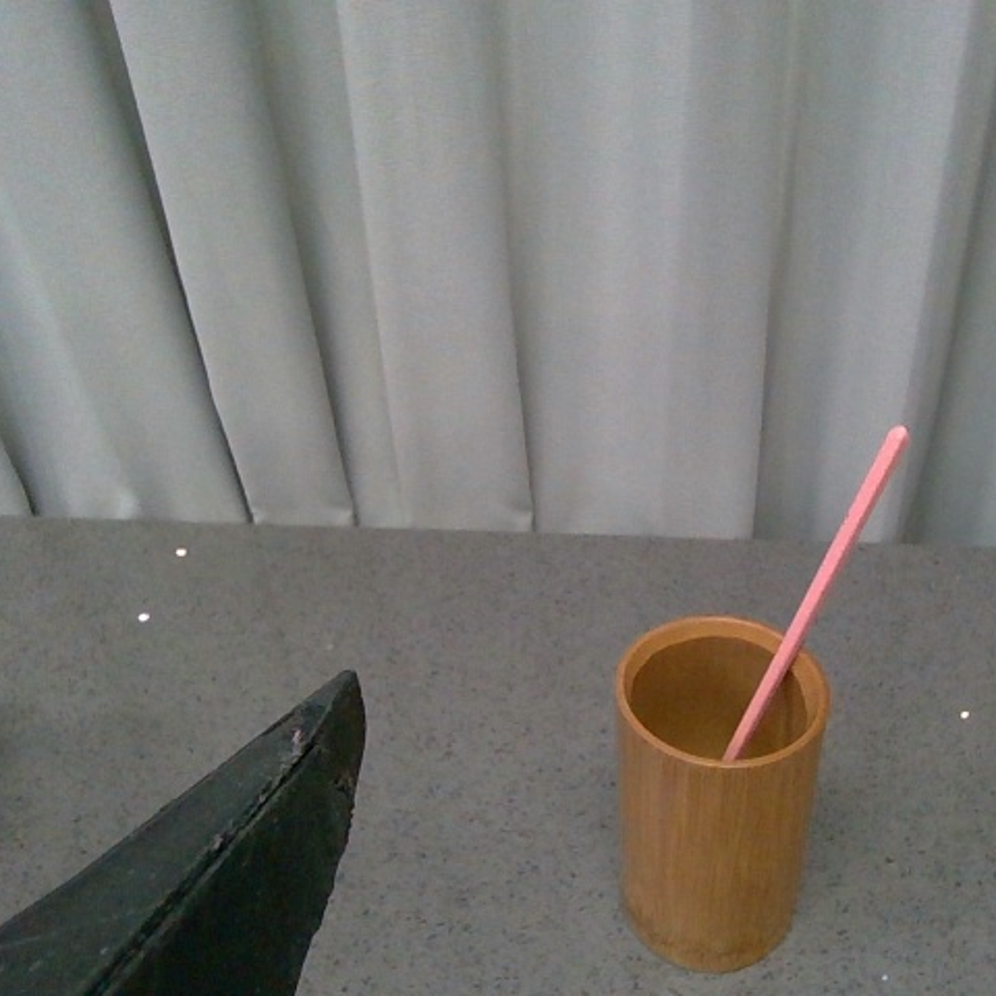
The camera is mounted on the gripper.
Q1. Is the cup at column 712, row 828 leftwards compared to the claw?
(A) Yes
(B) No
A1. B

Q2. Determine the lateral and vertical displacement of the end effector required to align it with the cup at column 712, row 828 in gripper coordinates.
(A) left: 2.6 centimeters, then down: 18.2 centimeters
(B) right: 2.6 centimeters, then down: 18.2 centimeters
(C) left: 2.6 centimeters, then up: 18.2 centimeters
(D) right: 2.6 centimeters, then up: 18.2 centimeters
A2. B

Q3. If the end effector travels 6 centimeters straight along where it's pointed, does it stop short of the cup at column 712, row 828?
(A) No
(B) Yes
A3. B

